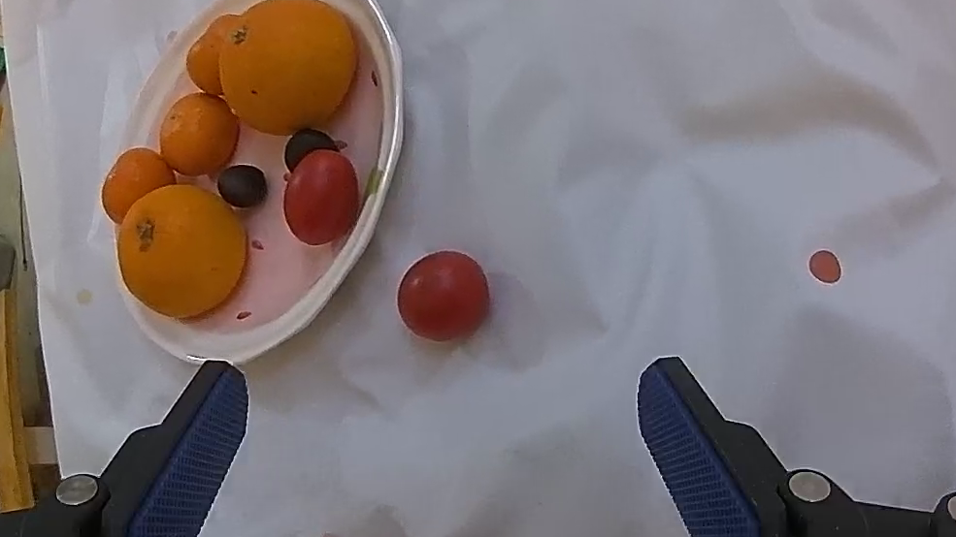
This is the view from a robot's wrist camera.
### How broad is the small red tomato at (442, 298)?
[A] 6.8 cm [B] 3.2 cm
[B]

### please estimate depth for the small red tomato at (442, 298)
[A] 11.3 cm [B] 20.0 cm [C] 62.4 cm [D] 35.3 cm
[B]

